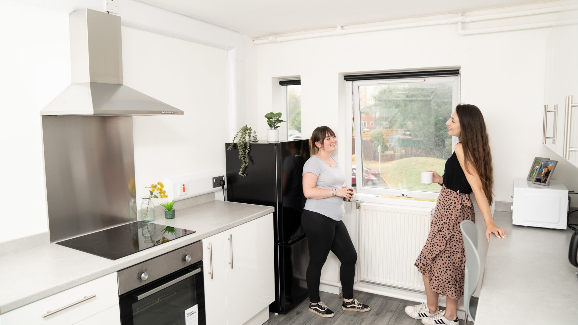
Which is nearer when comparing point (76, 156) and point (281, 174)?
point (76, 156)

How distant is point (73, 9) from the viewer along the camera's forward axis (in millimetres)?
2102

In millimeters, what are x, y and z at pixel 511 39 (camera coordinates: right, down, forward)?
(1605, -890, 2670)

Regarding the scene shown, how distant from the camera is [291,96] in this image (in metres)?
3.75

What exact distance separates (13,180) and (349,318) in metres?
2.48

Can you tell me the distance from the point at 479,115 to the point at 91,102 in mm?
2336

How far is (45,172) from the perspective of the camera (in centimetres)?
203

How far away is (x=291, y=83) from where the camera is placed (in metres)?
3.66

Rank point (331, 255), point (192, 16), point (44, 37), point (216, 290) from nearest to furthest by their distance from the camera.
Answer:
1. point (44, 37)
2. point (216, 290)
3. point (192, 16)
4. point (331, 255)

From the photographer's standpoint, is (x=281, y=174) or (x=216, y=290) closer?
(x=216, y=290)

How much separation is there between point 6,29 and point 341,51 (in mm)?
2359

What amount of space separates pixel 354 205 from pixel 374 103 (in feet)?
3.14

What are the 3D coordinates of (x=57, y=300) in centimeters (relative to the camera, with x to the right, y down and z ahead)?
(-96, 57, 153)

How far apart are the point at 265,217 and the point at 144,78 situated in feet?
4.34

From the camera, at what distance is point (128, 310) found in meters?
1.82

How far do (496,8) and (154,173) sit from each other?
276 cm

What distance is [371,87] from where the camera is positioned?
11.2 ft

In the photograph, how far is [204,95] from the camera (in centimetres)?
308

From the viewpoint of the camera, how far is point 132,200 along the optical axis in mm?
2512

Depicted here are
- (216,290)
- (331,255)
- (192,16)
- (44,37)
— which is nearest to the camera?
(44,37)

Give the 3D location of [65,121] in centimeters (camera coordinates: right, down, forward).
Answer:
(-127, -23, 211)

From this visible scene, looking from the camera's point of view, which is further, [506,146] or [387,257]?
[387,257]

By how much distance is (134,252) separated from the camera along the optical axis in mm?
1906
